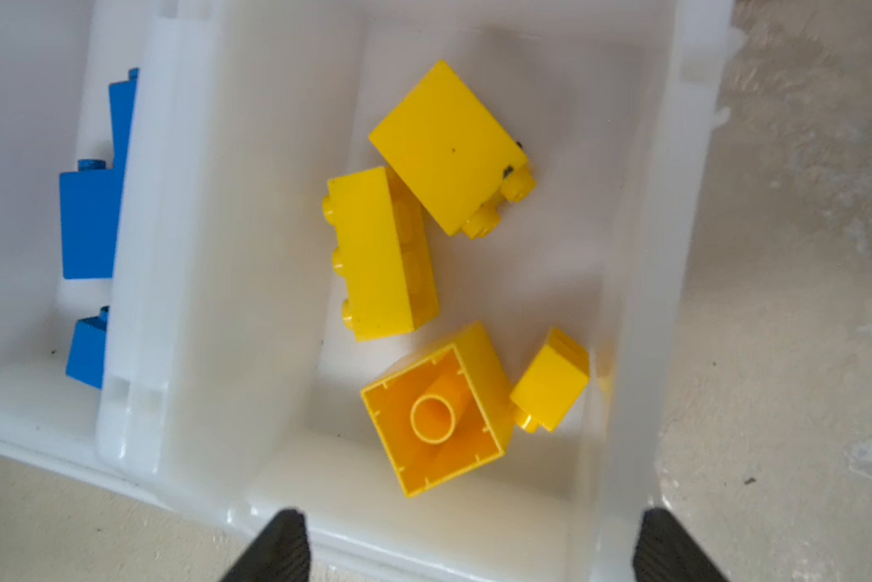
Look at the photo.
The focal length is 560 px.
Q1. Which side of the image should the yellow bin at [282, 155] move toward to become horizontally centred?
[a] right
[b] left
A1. [a]

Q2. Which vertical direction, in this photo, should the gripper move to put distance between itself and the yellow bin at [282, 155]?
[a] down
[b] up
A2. [a]

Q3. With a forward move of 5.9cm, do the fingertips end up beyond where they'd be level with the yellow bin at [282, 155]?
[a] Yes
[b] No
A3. [b]

